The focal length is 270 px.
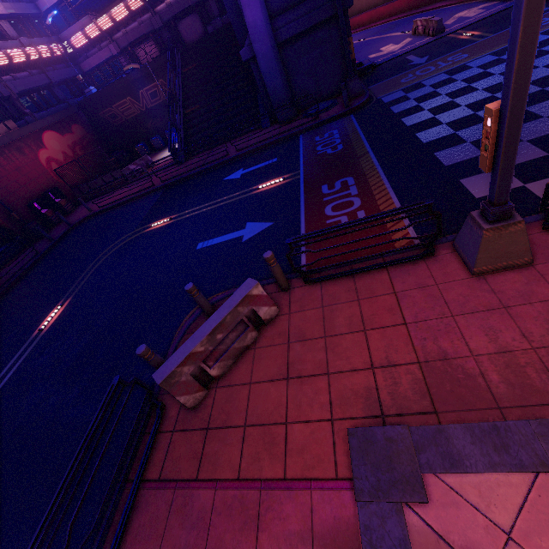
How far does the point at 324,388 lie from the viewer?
4328mm

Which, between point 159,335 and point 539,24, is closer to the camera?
point 539,24

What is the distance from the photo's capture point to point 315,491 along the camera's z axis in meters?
3.46

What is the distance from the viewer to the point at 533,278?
4.29 metres

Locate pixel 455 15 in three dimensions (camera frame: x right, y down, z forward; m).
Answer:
(13.16, -18.76, 19.91)

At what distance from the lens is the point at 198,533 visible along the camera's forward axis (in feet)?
11.8

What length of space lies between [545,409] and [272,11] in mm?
19156

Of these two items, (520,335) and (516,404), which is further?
(520,335)

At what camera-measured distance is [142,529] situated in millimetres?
3896

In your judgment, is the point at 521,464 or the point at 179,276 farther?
the point at 179,276

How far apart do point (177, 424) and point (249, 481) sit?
5.74 feet

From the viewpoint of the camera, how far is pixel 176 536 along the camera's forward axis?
3.68 m

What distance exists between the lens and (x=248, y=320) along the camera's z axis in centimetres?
545

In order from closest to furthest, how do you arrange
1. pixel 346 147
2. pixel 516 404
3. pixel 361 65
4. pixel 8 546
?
1. pixel 516 404
2. pixel 8 546
3. pixel 346 147
4. pixel 361 65

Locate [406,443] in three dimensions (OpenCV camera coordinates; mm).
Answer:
(1639, 2108, 3416)

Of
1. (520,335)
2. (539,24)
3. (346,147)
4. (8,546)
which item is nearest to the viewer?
(539,24)

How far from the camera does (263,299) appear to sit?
5.54 meters

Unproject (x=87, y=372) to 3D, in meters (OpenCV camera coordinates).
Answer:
(-4.86, 2.56, 7.15)

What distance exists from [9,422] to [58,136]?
2521cm

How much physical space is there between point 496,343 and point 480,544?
2.31 meters

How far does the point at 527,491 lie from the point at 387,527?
1465mm

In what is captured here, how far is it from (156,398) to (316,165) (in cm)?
955

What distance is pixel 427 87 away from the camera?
12.1 meters
